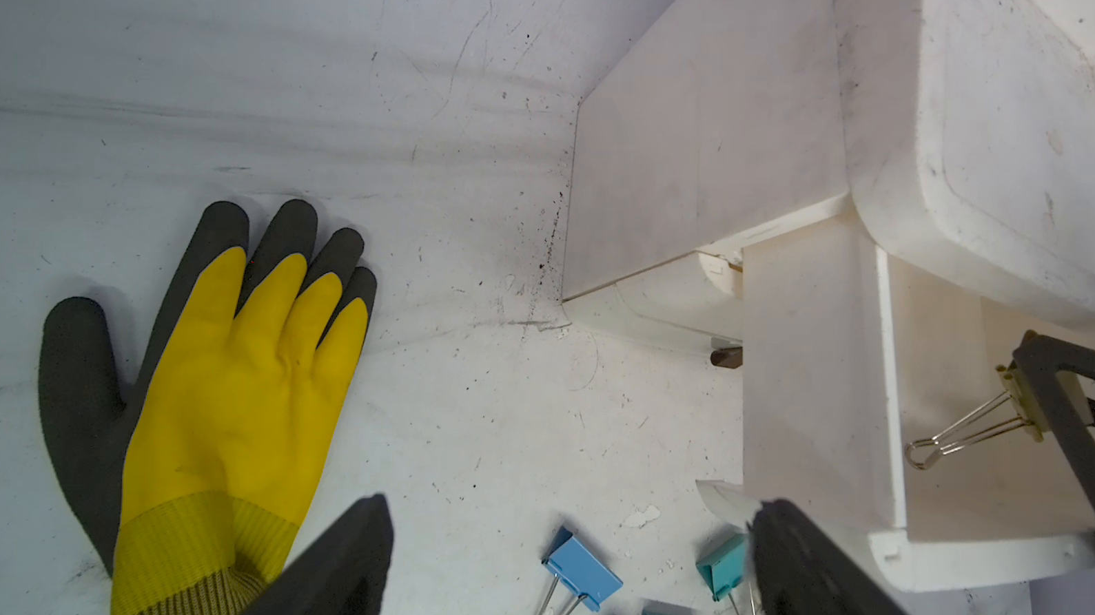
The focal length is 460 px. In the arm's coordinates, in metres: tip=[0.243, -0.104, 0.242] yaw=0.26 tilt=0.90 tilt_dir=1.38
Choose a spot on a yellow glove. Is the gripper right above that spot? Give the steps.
Yellow glove: pixel (229, 386)
Where the gripper would land: (401, 456)
Offset right in the picture ~ -0.089 m
Offset up in the picture ~ 0.034 m
Picture right, in the arm's axes = (cos(yaw), sin(yaw)) = (cos(0.26), sin(0.26)) = (0.966, 0.257)
Picture up, in the arm's axes = (-sin(yaw), cos(yaw)) = (-0.257, 0.966)
Move = offset right * picture right + offset up * picture up = -0.089 * (0.966, 0.257) + 0.034 * (-0.257, 0.966) = (-0.095, 0.010) m
Goal = tip + move = (0.243, -0.104) + (-0.095, 0.010) = (0.148, -0.094) m
Distance to move = sqrt((-0.095)**2 + 0.010**2) = 0.096 m
Lined up (within 0.02 m)? 0.096 >= 0.02, so no
